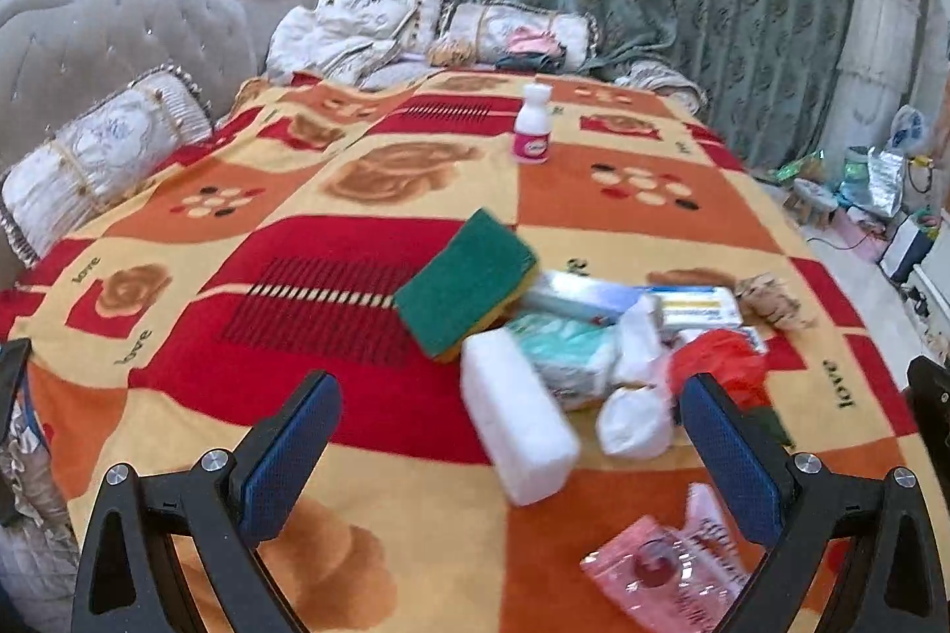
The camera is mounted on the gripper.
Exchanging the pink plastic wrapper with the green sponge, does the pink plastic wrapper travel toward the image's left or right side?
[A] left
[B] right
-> A
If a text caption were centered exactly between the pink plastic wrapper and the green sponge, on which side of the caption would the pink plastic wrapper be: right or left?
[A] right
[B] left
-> A
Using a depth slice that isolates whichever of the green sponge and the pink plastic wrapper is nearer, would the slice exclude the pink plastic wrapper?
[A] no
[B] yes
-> A
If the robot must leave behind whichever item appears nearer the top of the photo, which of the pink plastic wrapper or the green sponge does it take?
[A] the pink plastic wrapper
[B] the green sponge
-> A
